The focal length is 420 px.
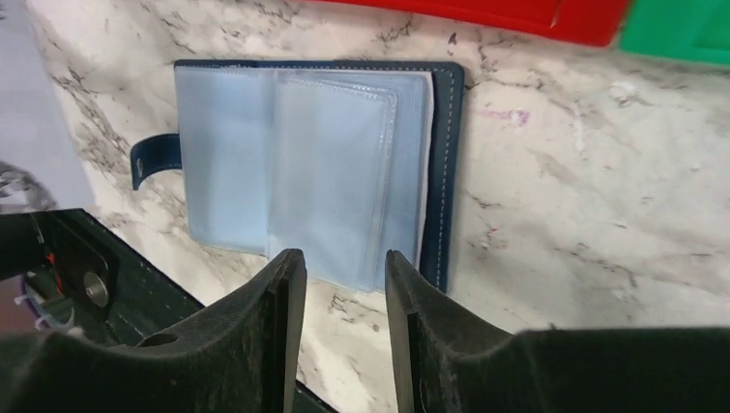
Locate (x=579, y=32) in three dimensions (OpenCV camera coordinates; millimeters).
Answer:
(57, -46, 112)

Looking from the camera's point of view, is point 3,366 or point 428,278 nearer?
point 3,366

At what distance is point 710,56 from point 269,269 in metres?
0.125

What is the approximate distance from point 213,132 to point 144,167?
0.153 ft

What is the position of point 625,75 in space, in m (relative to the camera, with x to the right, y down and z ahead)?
(0.086, -0.043, 0.138)

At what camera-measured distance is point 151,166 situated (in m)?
0.230

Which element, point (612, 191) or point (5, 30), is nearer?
point (5, 30)

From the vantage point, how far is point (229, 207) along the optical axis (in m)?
0.220

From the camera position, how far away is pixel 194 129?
21.4 cm

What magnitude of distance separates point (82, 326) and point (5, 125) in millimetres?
318

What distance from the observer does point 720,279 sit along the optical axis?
0.141 m

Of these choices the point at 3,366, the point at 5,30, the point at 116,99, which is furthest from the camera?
the point at 116,99

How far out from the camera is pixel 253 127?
200 mm

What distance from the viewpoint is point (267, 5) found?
0.633ft

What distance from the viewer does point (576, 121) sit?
0.148m

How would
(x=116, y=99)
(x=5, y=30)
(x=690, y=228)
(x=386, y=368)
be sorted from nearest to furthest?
(x=5, y=30) < (x=690, y=228) < (x=386, y=368) < (x=116, y=99)

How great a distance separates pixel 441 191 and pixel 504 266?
0.136ft

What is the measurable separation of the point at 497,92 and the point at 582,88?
1.12 inches

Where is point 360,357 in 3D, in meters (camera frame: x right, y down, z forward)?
(-0.003, 0.082, 0.227)

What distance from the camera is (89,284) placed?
33.2cm

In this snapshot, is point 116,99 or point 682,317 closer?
point 682,317

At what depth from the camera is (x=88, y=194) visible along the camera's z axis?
14.0 centimetres

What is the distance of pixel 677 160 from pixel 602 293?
0.054 meters
